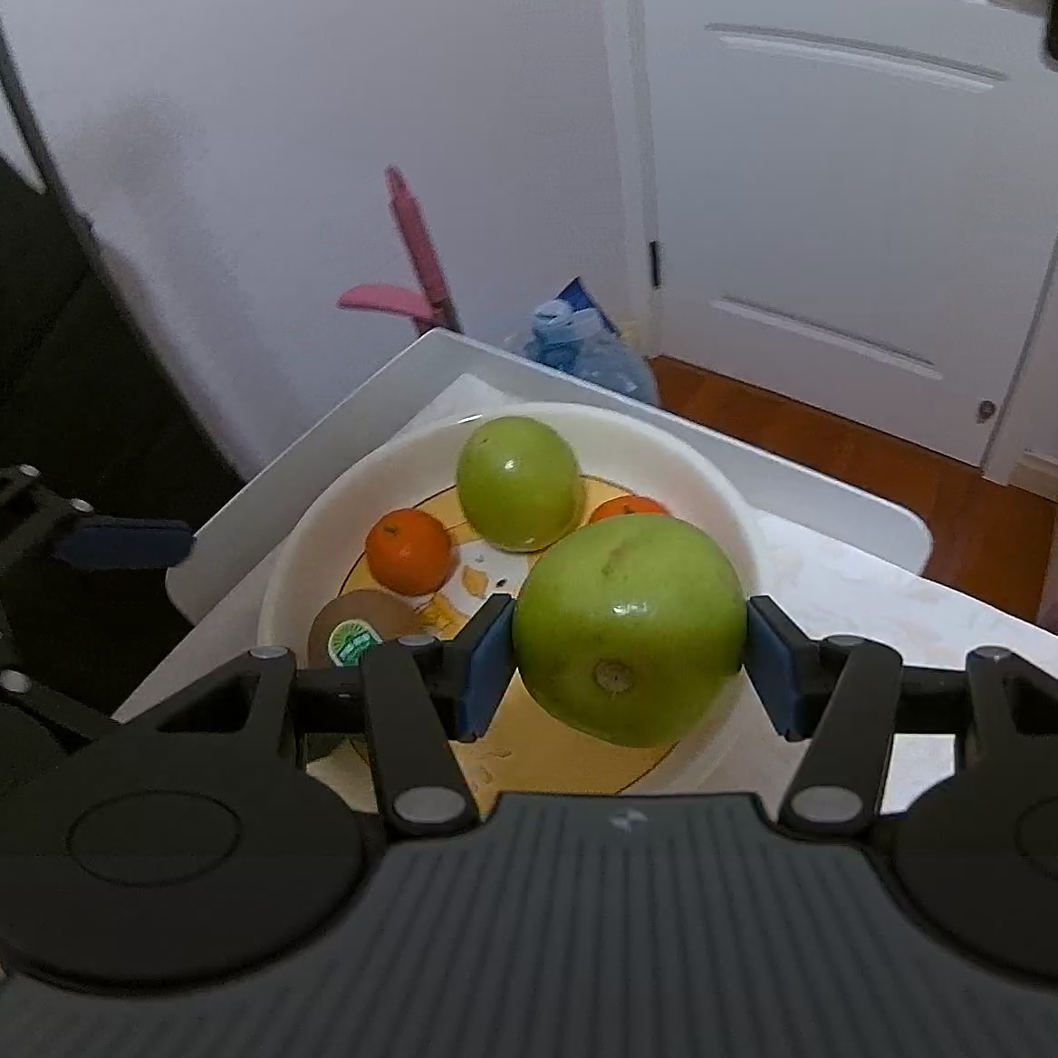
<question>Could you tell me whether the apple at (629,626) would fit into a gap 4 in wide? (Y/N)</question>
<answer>Y</answer>
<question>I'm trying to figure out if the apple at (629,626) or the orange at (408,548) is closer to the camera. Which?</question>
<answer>The apple, it seems.</answer>
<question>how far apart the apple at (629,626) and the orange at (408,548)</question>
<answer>Best guess: 16.9 cm.</answer>
